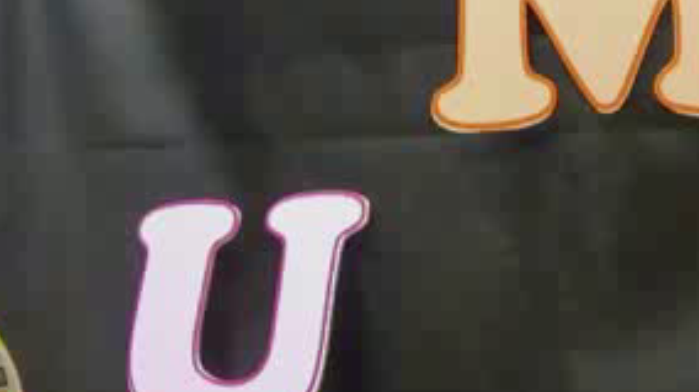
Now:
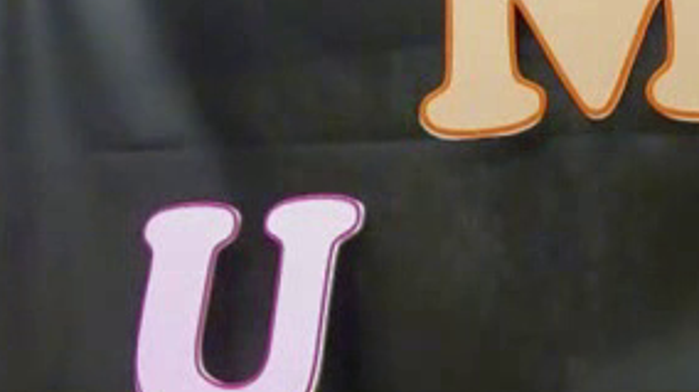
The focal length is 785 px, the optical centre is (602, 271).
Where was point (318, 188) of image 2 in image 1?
[323, 184]
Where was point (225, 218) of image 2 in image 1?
[225, 214]
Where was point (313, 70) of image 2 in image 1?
[319, 67]
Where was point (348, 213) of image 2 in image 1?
[353, 208]
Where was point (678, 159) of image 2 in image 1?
[682, 153]
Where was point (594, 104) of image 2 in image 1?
[603, 99]
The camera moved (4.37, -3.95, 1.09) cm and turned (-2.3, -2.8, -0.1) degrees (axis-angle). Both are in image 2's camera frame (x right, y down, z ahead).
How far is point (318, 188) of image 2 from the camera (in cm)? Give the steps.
In image 1: (323, 184)
Lens distortion: too large to triangulate
Depth by eye ≈ 77.8 cm
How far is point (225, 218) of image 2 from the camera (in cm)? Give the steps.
In image 1: (225, 214)
Lens distortion: too large to triangulate
Depth by eye ≈ 78.5 cm
